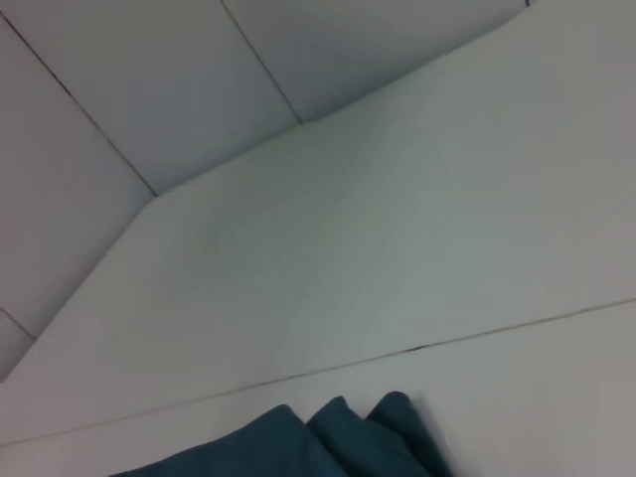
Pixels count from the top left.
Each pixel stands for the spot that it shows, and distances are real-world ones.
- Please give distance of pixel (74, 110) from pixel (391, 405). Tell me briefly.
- Around 99.6 centimeters.
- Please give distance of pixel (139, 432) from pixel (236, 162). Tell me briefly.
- Around 63.3 centimeters.
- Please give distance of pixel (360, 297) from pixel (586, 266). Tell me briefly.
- Around 18.7 centimeters.
